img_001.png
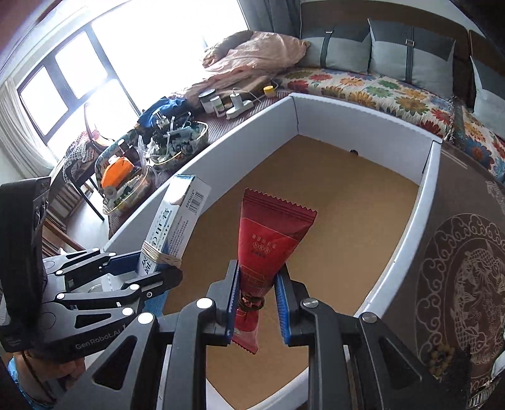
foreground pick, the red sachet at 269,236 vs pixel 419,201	red sachet at 269,236
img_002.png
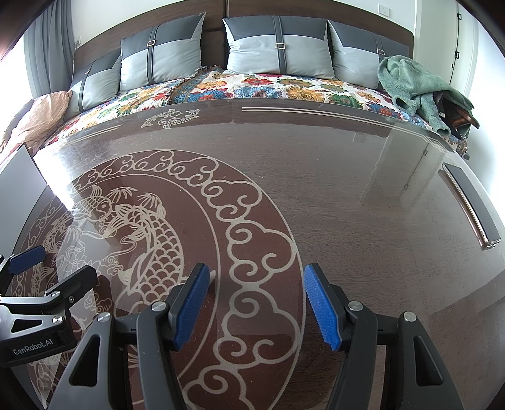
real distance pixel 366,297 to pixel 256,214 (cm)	10.4
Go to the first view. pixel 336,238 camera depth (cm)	25.2
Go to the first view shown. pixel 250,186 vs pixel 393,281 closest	pixel 393,281
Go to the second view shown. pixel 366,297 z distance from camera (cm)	10.7
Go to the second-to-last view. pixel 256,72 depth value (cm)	87.2
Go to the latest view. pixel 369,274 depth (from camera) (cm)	11.8
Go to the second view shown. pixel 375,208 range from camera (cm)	15.9
